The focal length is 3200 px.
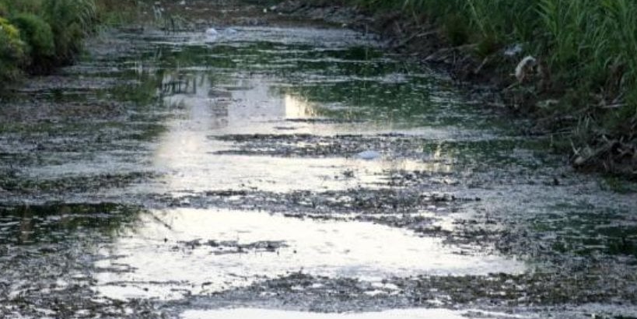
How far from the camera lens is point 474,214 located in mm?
16358

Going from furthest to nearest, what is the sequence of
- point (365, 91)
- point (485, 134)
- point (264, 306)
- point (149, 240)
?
1. point (365, 91)
2. point (485, 134)
3. point (149, 240)
4. point (264, 306)

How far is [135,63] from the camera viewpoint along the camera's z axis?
31216 mm

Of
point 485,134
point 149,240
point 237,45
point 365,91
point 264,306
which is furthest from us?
point 237,45

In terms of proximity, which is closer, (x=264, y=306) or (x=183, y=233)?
(x=264, y=306)

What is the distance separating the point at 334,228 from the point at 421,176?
3.25m

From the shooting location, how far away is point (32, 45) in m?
27.9

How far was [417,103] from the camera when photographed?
1006 inches

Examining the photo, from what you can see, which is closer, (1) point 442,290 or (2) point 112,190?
(1) point 442,290

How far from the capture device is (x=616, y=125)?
67.3ft

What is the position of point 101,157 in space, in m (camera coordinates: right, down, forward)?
(-1.33, -0.01, 19.64)

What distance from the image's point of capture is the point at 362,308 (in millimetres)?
12494

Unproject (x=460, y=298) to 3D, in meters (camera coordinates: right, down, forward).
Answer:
(0.57, 0.56, 12.84)

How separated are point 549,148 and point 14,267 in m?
7.65

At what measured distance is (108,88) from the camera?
2698 centimetres

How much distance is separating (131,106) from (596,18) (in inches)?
186

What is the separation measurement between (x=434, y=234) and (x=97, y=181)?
3.22 metres

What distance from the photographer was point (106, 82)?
27908mm

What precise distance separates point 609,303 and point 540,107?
1100cm

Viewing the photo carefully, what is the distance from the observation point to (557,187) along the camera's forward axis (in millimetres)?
17953

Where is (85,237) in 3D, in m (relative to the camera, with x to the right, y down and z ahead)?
(-1.09, 0.37, 15.02)

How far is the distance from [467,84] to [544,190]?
10205 millimetres

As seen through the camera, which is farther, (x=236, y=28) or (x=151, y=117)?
(x=236, y=28)
